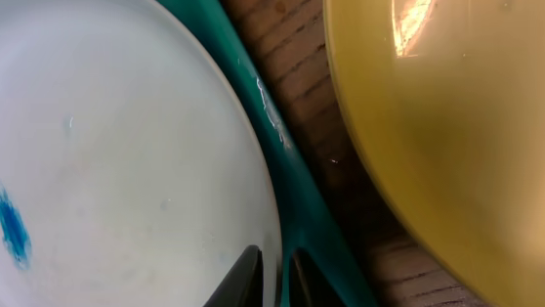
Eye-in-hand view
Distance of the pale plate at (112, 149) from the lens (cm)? 12.6 cm
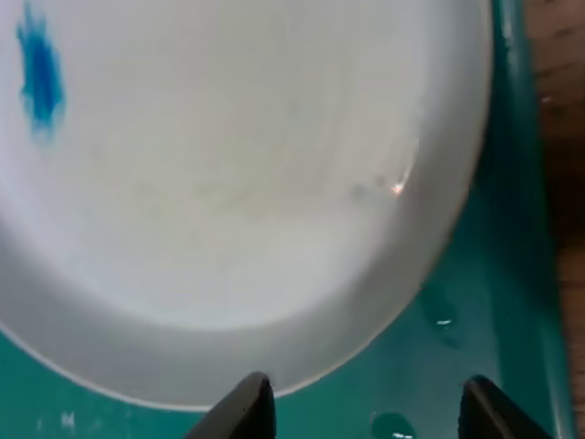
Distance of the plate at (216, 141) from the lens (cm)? 14.6 cm
